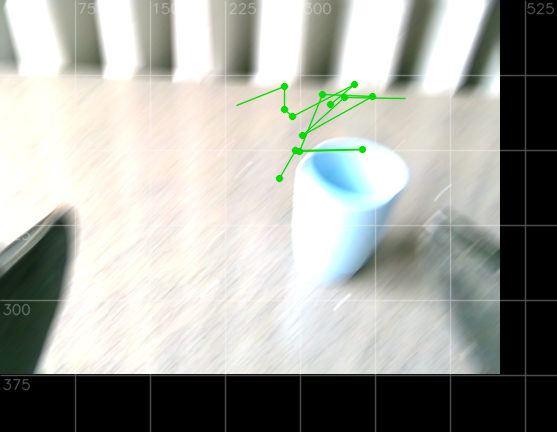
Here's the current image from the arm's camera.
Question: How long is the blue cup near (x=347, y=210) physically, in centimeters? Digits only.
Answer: 11.7

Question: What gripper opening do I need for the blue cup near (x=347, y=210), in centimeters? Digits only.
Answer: 7.0

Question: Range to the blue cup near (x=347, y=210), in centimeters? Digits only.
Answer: 32.4

